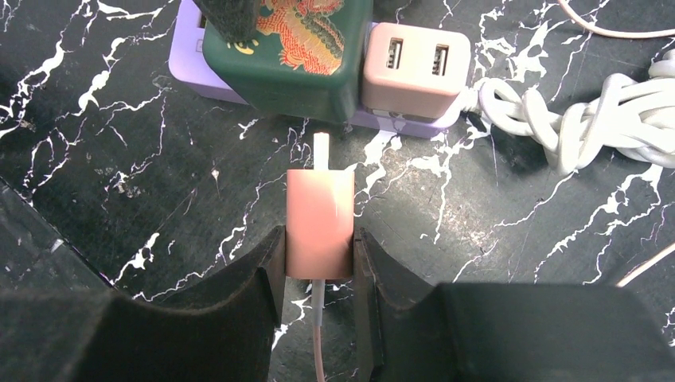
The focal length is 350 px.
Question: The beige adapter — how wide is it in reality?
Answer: 4.0 centimetres

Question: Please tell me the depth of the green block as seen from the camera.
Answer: 12.0 centimetres

